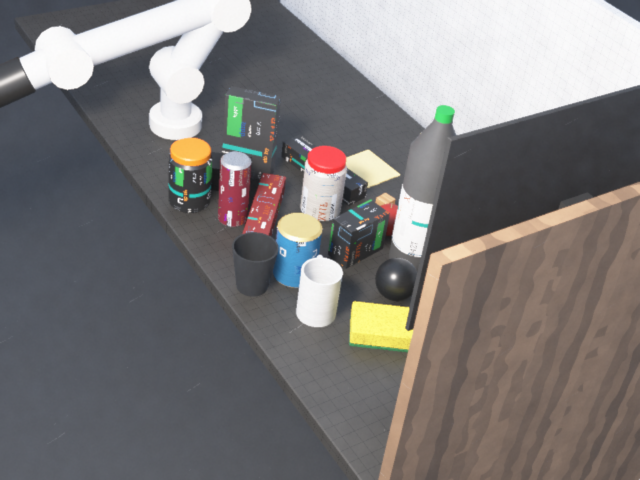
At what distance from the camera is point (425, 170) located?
5.240 ft

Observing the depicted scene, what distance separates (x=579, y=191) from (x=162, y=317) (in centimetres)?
144.6

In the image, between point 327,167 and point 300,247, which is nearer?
point 300,247

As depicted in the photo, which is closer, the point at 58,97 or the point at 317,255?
the point at 317,255

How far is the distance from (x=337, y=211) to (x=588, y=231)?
703mm

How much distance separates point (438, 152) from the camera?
158.2 centimetres

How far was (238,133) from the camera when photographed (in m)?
1.842

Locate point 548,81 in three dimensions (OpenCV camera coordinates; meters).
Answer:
(0.436, -0.303, 1.887)

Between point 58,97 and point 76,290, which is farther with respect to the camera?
point 58,97

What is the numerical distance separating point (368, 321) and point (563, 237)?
493 mm

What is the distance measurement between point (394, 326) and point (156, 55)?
0.747 m

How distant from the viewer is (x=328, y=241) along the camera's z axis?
177.7cm

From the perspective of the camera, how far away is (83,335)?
256.3cm

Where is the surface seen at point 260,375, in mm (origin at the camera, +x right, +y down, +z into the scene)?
(-152, 346, 2522)

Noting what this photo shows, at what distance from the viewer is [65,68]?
1737mm

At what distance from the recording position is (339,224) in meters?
1.688

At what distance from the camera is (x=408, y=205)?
1656 mm
